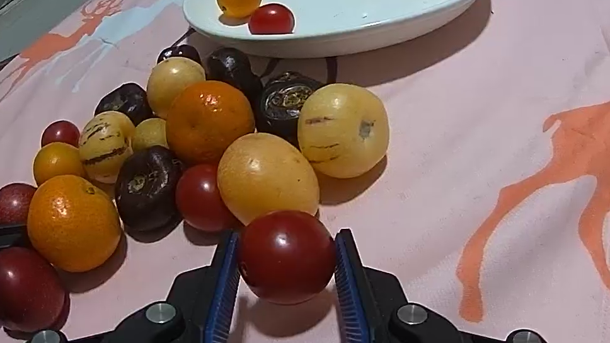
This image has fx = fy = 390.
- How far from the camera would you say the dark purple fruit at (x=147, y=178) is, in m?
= 0.173
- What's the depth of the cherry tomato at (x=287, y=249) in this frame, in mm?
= 105
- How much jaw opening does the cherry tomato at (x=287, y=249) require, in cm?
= 2.8
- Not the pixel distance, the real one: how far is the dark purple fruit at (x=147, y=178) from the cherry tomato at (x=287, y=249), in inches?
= 3.8
